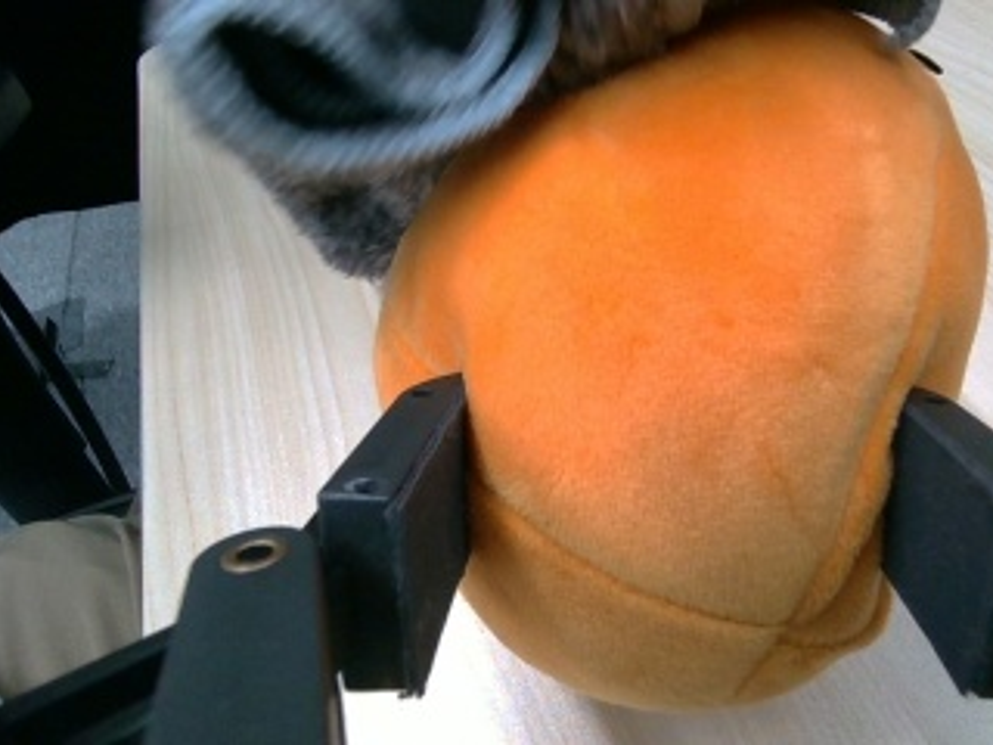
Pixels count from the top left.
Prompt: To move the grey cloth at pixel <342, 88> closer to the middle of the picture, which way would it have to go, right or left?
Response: right

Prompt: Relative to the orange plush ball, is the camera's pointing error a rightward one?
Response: no

